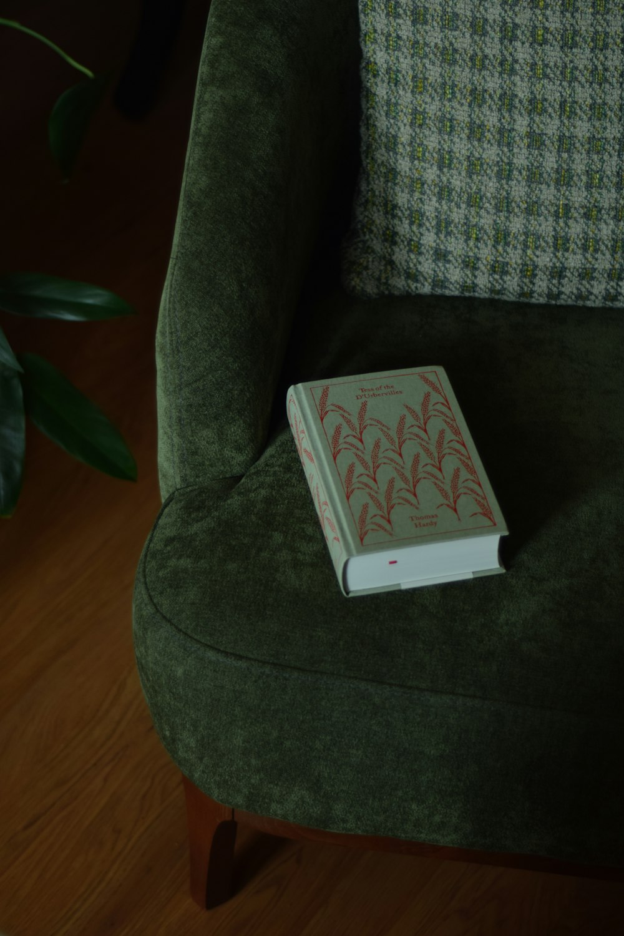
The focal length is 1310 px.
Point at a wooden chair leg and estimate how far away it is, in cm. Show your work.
Location: (209, 847)
Edges: (189, 780), (215, 906)
Span in pixels = sqrt((215 - 189)^2 + (906 - 780)^2) = 129 px
Real span: about 11.9 cm
Distance from the camera = focal length * real span / span in pixels = 1310 * 11.9 / 129 = 120.8 cm
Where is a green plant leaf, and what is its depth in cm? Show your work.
Location: (73, 419)
Edges: (18, 355), (133, 480)
Span in pixels = sqrt((133 - 18)^2 + (480 - 355)^2) = 170 px
Real span: about 16.4 cm
Distance from the camera = focal length * real span / span in pixels = 1310 * 16.4 / 170 = 126.4 cm
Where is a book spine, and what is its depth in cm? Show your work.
Location: (318, 478)
Edges: (292, 387), (344, 593)
Span in pixels = sqrt((344 - 292)^2 + (593 - 387)^2) = 212 px
Real span: about 18.0 cm
Distance from the camera = focal length * real span / span in pixels = 1310 * 18.0 / 212 = 111.2 cm
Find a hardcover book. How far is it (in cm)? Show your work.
Location: (395, 479)
Edges: (337, 378), (453, 580)
Span in pixels = sqrt((453 - 337)^2 + (580 - 378)^2) = 233 px
Real span: about 19.6 cm
Distance from the camera = focal length * real span / span in pixels = 1310 * 19.6 / 233 = 110.2 cm
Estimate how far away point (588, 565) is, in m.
1.102
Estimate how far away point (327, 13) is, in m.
1.283
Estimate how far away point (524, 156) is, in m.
1.255
